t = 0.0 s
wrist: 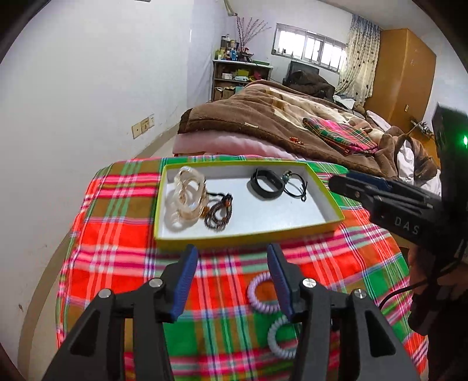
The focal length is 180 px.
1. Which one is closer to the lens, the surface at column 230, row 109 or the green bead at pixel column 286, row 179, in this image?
green bead at pixel column 286, row 179
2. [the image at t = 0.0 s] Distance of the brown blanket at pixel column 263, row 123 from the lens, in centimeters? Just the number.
54.0
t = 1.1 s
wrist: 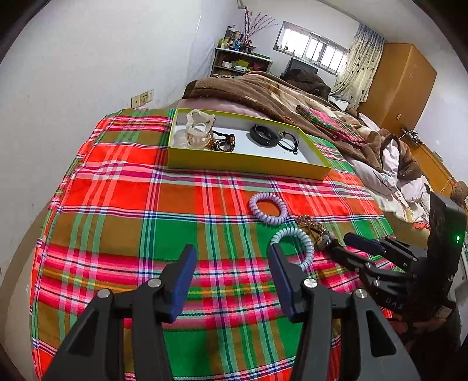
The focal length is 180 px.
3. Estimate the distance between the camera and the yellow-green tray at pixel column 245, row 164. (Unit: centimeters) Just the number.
25.2
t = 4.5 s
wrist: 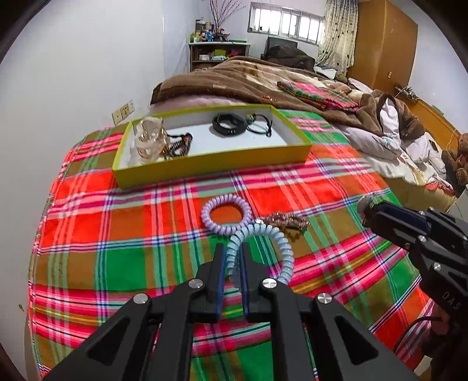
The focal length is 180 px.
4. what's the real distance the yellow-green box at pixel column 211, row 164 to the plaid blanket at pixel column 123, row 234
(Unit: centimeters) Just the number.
13.2
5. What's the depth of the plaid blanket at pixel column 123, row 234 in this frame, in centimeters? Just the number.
16.3
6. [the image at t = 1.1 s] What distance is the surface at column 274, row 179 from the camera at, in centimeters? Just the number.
27.1
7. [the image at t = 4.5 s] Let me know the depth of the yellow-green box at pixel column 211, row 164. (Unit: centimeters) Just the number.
21.8
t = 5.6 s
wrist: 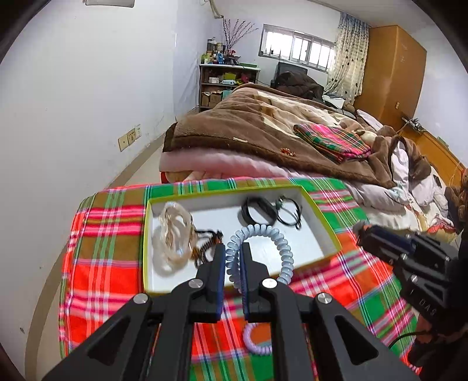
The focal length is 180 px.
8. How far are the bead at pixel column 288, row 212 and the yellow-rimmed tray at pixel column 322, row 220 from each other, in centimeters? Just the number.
6.5
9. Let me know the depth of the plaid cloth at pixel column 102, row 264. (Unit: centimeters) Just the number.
20.3
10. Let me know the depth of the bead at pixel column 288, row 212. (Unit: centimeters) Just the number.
31.8
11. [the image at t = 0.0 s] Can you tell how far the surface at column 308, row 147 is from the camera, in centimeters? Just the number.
54.1
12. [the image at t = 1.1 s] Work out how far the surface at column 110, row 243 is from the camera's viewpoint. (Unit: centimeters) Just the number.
14.2
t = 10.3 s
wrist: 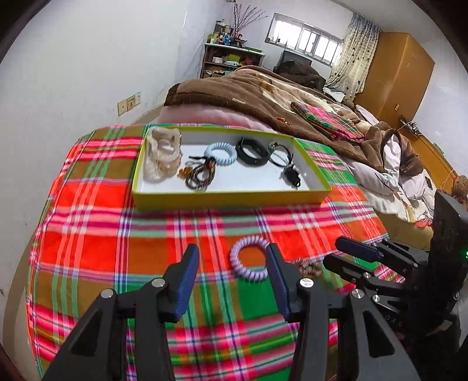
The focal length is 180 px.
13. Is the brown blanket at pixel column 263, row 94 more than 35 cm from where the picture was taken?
yes
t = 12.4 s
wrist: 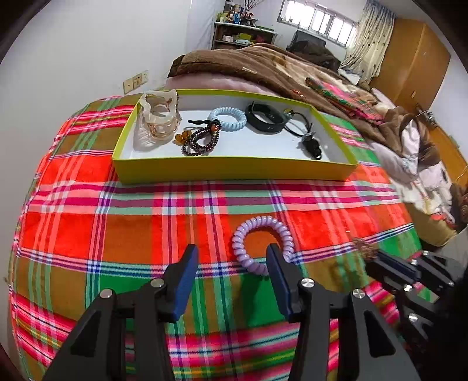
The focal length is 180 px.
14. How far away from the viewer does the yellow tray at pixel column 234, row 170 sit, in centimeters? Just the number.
16.4
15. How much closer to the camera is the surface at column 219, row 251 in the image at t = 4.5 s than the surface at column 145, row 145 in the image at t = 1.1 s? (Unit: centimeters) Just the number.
14.3
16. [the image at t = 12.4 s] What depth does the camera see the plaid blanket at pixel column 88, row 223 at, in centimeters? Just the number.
12.1
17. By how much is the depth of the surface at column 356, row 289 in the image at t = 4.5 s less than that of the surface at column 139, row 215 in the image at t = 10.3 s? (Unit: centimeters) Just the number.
5.2
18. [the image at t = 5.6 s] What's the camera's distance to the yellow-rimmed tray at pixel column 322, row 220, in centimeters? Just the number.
27.9
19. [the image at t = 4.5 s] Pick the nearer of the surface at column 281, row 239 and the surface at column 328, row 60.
surface at column 281, row 239
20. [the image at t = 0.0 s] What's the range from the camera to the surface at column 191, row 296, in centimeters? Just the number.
18.0
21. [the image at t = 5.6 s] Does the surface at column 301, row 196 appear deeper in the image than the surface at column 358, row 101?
no
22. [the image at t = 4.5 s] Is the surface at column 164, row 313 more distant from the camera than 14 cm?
no
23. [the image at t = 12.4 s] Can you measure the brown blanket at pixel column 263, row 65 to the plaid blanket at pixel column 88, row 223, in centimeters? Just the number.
62.5
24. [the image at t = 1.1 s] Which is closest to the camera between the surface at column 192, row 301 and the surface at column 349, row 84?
surface at column 192, row 301
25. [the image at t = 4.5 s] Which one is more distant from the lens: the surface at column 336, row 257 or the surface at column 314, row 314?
surface at column 336, row 257
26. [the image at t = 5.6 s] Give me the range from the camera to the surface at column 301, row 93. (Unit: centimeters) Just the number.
181.5
